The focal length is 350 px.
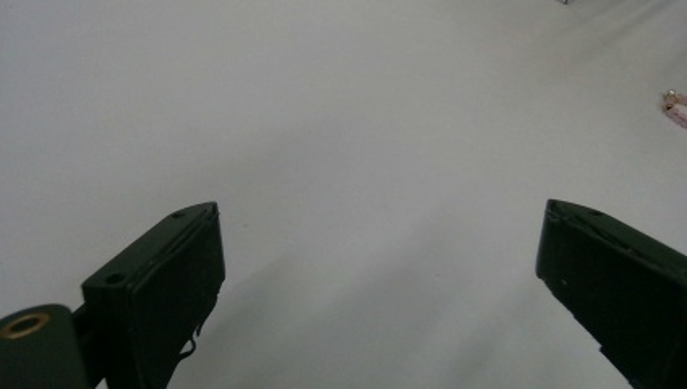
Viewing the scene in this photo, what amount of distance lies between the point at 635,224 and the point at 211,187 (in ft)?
0.59

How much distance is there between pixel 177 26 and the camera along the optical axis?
0.20m

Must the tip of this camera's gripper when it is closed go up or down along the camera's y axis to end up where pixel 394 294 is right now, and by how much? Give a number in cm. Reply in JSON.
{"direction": "down", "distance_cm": 2.7}

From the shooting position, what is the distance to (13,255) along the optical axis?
119 millimetres

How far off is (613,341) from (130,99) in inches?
7.80

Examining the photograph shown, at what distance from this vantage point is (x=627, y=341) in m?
0.07

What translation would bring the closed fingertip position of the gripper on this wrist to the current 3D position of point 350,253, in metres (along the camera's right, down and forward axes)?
(-0.007, 0.014, 0.017)

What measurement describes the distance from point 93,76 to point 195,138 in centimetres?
7.0

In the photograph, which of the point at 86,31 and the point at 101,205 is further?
the point at 86,31

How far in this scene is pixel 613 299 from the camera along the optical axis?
0.07 meters

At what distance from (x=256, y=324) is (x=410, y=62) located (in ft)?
0.54

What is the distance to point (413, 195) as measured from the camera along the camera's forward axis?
149 millimetres

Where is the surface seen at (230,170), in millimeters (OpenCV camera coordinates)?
(-47, -10, 148)

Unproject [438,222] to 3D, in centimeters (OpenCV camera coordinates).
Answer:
(3.8, 1.1, 14.2)

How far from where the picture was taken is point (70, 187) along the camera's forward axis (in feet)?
0.45

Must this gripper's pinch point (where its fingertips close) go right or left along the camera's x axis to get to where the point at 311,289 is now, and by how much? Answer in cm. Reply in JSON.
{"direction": "left", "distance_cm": 2.1}

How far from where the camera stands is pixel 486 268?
0.13 metres

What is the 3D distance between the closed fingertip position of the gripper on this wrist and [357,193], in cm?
3.4

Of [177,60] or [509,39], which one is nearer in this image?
[177,60]

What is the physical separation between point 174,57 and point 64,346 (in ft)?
0.57

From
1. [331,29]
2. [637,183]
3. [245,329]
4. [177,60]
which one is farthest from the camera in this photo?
[331,29]

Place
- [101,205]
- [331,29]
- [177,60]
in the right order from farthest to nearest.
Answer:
[331,29] → [177,60] → [101,205]

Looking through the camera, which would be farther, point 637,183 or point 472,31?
point 472,31

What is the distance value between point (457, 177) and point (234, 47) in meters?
0.14

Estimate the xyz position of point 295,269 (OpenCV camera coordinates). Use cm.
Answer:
(-1.7, 2.7, 12.5)

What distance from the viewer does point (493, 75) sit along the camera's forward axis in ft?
0.67

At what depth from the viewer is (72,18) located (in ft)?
0.66
